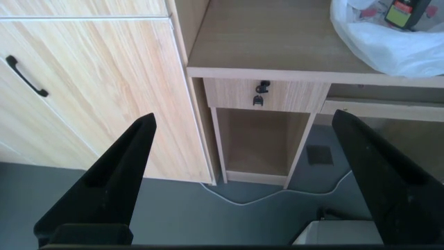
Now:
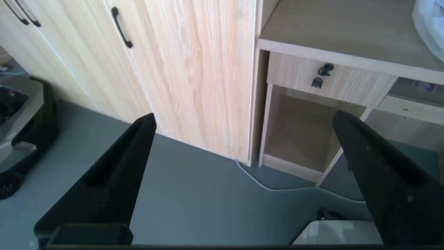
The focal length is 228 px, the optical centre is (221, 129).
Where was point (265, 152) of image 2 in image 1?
[227, 169]
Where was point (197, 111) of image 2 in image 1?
hidden
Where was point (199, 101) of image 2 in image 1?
hidden
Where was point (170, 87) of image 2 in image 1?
[107, 128]
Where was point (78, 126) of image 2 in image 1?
[11, 186]
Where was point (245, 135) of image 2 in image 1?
[201, 159]
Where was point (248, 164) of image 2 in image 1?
[213, 184]
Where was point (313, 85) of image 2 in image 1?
[254, 103]
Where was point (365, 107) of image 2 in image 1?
[309, 114]
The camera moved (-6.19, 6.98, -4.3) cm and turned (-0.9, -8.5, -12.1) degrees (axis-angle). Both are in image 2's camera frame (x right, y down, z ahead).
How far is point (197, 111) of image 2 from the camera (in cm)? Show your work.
Same point in image 1: hidden, so can't triangulate
Depth by eye: about 85.1 cm
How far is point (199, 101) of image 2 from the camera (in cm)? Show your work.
Same point in image 1: hidden, so can't triangulate
Depth by eye: about 80.0 cm
